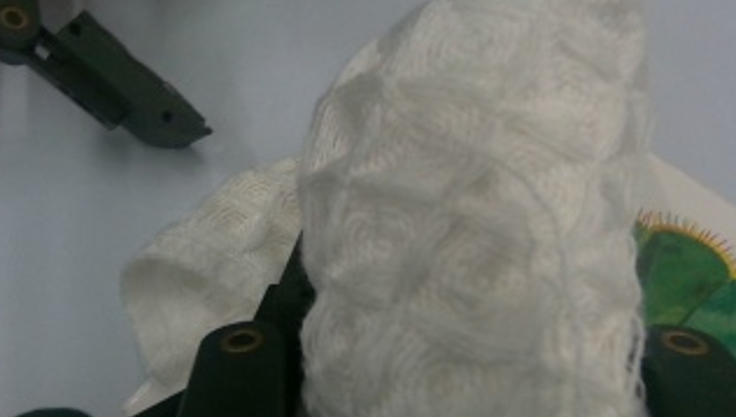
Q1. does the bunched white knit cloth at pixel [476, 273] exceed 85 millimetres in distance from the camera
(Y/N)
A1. N

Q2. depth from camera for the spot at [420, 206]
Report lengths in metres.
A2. Roughly 0.068 metres from the viewpoint.

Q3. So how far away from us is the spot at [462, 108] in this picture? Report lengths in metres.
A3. I'd estimate 0.071 metres.

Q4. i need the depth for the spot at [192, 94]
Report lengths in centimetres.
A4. I'd say 16.3 centimetres.

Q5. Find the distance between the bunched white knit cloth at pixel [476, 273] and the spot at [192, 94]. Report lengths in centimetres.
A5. It comes to 13.0 centimetres.

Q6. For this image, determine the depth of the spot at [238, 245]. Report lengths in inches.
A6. About 3.9 inches.

